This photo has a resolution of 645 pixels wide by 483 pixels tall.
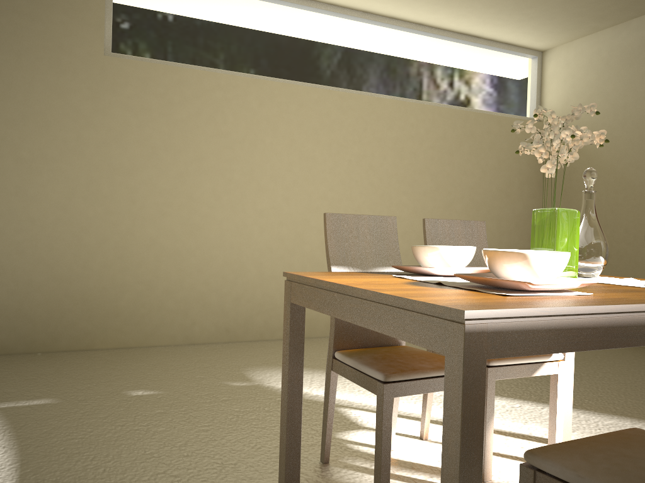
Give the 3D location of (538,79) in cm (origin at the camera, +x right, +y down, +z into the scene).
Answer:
(236, -177, 610)

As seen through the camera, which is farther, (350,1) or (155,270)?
(350,1)

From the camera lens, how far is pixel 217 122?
453 cm

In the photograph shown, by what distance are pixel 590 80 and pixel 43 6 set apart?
4902 millimetres

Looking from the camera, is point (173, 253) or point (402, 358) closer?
point (402, 358)

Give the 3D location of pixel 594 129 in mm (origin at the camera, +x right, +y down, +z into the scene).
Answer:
(2674, -1104, 5483)

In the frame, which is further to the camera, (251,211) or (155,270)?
(251,211)

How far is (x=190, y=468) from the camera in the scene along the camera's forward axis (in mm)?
2176

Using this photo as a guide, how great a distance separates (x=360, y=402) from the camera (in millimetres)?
3091

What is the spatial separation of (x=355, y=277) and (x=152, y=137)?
3000 mm

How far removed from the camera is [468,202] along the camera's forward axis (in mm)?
5618

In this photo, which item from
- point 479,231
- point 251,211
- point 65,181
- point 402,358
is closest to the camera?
point 402,358

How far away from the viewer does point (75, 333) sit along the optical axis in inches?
162

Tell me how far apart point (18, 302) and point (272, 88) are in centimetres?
256

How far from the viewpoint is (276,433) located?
2.59 m

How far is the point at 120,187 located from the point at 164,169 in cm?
36

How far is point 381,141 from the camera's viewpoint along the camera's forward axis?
5174mm

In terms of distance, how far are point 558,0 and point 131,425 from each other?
468 cm

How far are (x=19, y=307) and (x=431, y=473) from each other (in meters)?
3.16

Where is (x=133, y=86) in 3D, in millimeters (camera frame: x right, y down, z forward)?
(-1439, -1181, 4247)

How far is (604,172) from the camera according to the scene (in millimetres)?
5377

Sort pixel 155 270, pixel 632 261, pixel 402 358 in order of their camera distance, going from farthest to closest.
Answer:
1. pixel 632 261
2. pixel 155 270
3. pixel 402 358

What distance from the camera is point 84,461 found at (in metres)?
2.21
